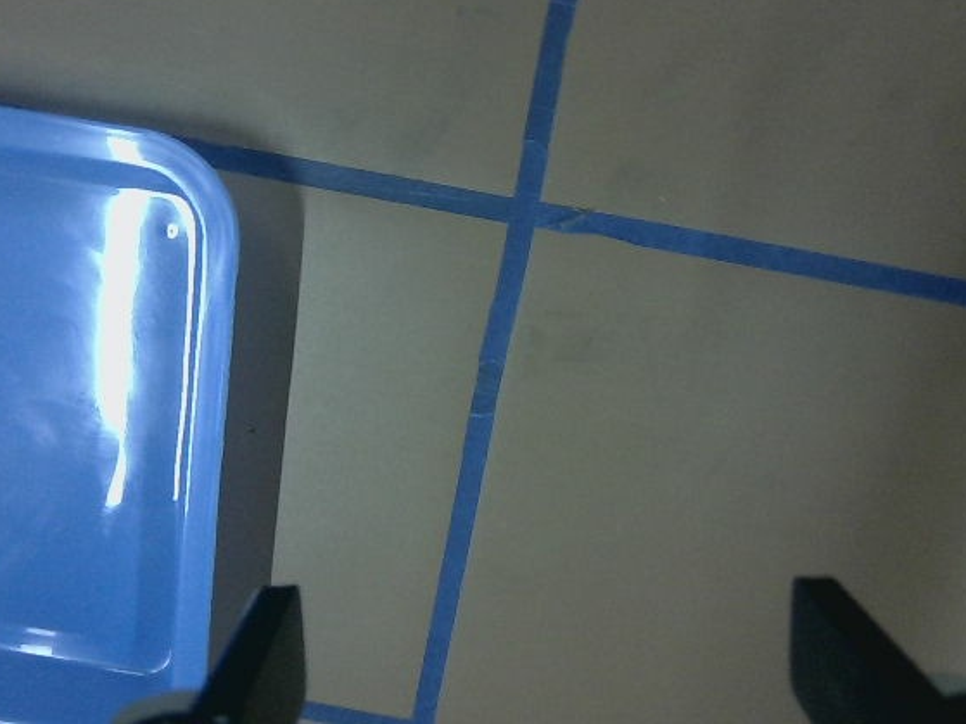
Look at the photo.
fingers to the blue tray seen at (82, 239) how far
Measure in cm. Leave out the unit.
24.6
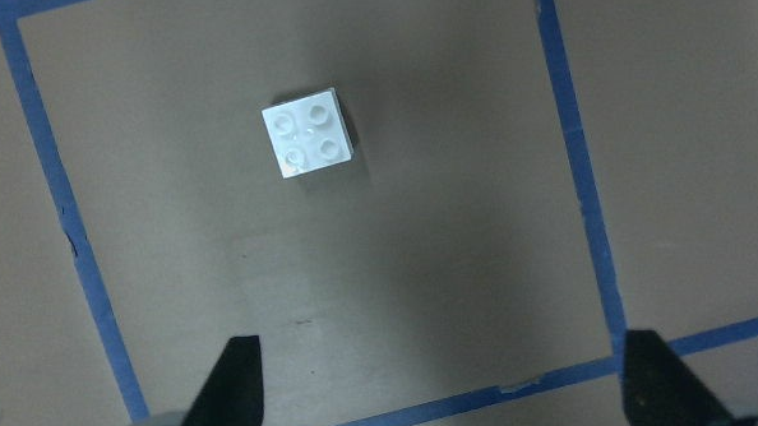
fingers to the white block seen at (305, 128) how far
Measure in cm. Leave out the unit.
12.8
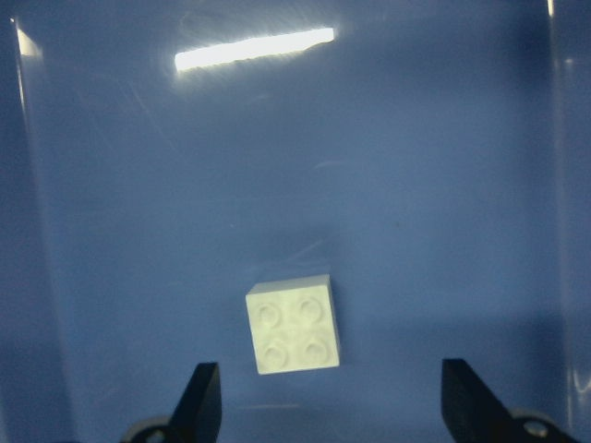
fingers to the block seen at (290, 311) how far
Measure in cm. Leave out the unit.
2.8
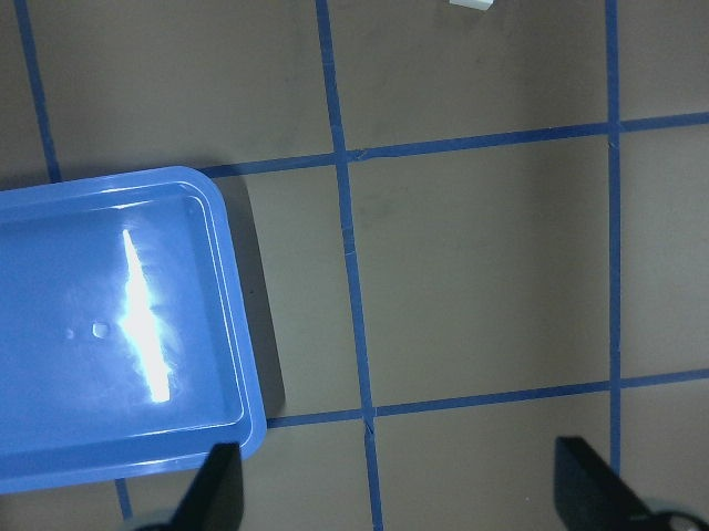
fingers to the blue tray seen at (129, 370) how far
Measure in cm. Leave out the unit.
38.7
